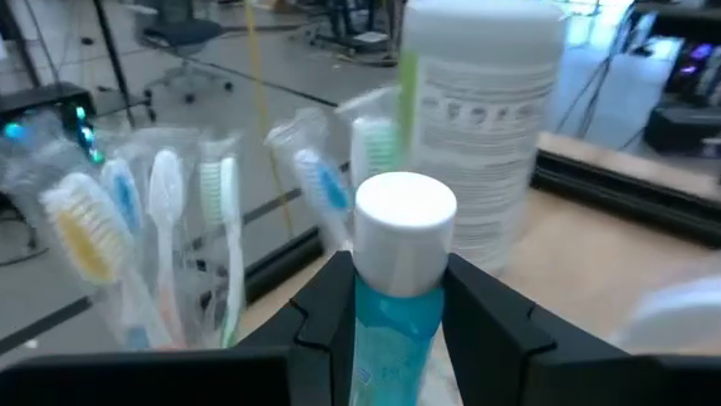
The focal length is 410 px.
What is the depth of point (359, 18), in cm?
456.2
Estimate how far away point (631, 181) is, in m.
0.454
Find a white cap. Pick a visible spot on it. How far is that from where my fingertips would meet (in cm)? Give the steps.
Where the fingertips would meet: at (399, 267), depth ≈ 11.0 cm
White cap: at (403, 200), depth ≈ 9.2 cm
Forward = object depth - fingertip depth = 9.2 - 11.0 = -1.8 cm
Right of the fingertips ≈ -0.1 cm
Down from the fingertips ≈ -1.8 cm
Total distance = √(forward² + right² + down²) = √((-1.8)² + (-0.1)² + (-1.8)²) = 2.5 cm
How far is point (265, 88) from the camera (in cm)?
344.7
